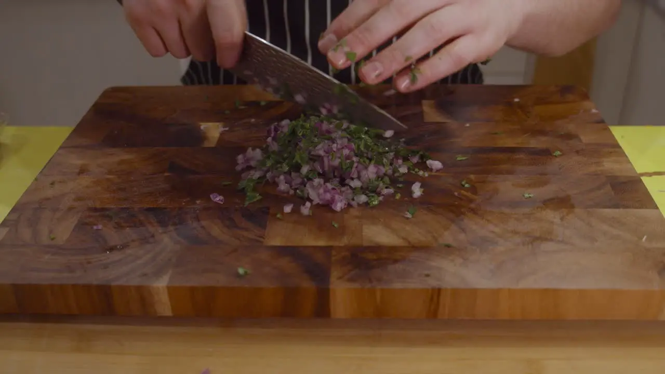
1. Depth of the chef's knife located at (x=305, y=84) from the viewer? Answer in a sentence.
The chef's knife located at (x=305, y=84) sits about 827 mm away.
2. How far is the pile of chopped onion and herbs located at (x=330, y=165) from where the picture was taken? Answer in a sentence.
The pile of chopped onion and herbs located at (x=330, y=165) sits about 789 mm away.
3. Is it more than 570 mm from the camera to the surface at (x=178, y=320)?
Yes.
